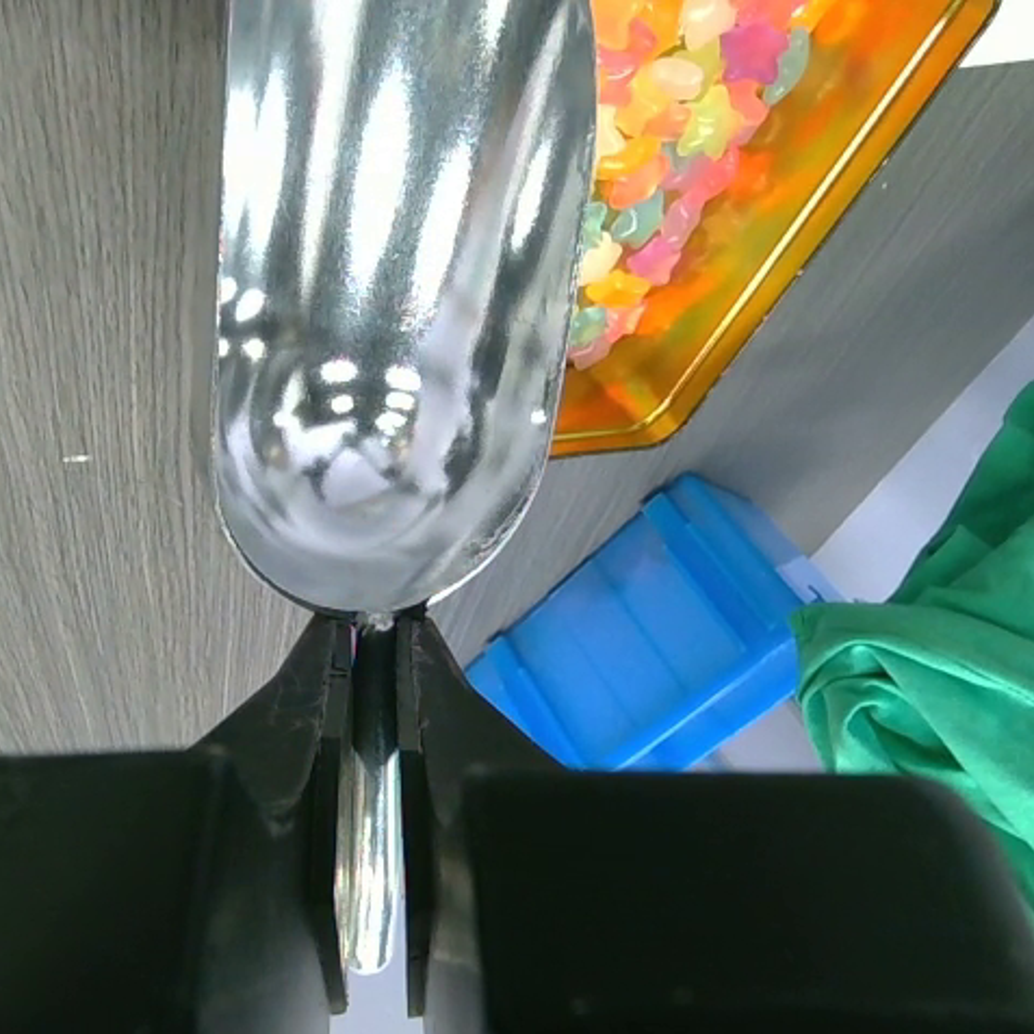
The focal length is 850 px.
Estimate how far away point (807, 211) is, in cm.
27.0
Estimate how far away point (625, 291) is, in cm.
31.2
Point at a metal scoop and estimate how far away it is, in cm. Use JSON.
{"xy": [408, 139], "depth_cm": 11.1}
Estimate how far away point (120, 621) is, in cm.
34.8
